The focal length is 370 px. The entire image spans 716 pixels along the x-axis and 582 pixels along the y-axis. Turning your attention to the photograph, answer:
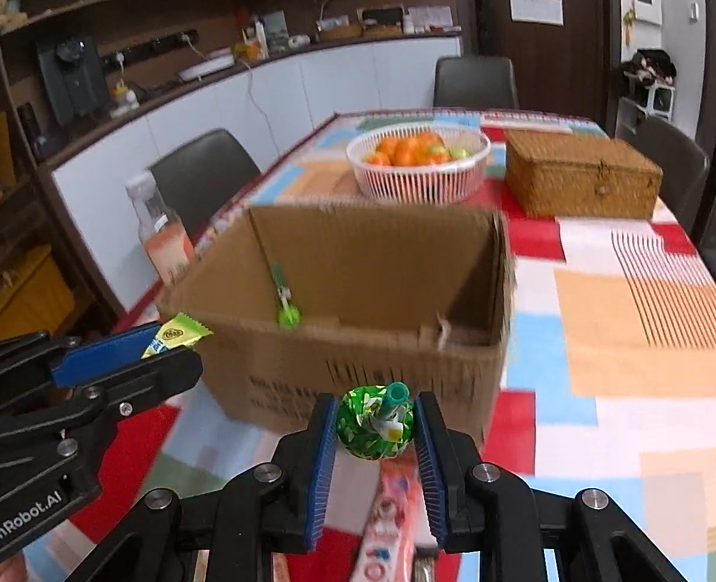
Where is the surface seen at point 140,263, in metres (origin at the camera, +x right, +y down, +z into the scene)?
(-0.708, -0.093, 1.045)

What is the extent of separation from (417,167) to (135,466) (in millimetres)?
566

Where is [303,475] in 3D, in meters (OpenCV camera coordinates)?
(-0.014, 0.045, 0.081)

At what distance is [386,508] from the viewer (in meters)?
0.234

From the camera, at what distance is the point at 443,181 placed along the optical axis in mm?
541

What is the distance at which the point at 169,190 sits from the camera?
2.772 ft

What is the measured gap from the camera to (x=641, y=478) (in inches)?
8.25

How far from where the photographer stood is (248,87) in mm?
1432

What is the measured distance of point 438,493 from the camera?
78 millimetres

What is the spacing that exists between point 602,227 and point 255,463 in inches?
22.07

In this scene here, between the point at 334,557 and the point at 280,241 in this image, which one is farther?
the point at 280,241

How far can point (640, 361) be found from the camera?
11.57 inches

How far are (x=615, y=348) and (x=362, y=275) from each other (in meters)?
0.276

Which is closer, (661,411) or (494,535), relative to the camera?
(494,535)

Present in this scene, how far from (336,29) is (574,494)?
224.0cm

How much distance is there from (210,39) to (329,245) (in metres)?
2.073

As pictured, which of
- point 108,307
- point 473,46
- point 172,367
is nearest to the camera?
point 172,367

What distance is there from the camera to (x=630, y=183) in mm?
444

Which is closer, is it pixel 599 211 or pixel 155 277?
pixel 599 211

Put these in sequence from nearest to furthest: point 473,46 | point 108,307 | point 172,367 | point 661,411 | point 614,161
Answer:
point 172,367
point 661,411
point 614,161
point 108,307
point 473,46

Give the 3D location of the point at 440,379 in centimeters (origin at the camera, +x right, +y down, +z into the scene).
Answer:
(4.2, 4.5, 18.0)

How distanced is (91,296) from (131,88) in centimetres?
96.1

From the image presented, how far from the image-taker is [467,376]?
173 millimetres
